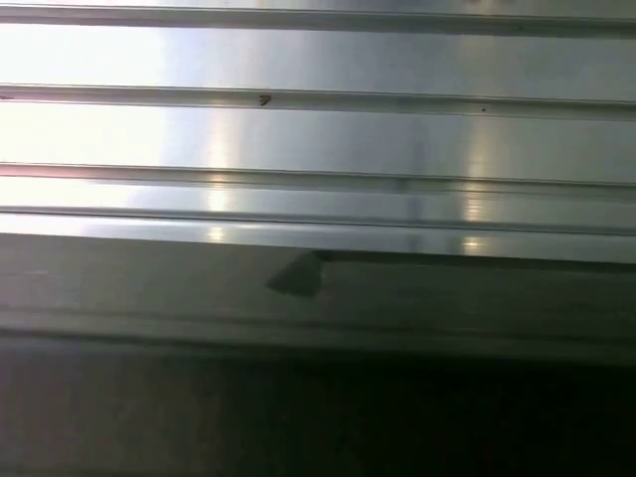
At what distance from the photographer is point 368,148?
0.206m

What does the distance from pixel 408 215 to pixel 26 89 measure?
0.209 metres

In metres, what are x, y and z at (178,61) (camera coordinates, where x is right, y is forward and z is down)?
(-0.069, 0.197, -0.092)

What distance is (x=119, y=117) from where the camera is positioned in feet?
0.664

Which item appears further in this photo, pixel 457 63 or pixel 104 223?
pixel 104 223

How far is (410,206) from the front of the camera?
218 millimetres

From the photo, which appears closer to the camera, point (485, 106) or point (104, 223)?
point (485, 106)

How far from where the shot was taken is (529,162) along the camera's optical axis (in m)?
0.205

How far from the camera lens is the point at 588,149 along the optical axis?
203 millimetres

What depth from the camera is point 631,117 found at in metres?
0.199

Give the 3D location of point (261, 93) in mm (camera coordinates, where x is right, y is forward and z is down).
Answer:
(-28, 204, -78)

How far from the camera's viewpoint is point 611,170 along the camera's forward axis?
0.669 feet

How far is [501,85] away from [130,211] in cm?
20.7

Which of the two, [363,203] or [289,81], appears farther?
[363,203]

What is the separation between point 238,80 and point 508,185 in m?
0.153

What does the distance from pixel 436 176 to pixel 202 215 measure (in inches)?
5.11

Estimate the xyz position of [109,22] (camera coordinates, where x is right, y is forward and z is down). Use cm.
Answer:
(-10.3, 19.4, -11.1)

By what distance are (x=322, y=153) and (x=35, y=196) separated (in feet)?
0.533

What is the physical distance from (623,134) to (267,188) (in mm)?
188

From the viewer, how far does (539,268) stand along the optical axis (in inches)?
8.53

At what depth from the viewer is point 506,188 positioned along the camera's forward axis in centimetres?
21.2
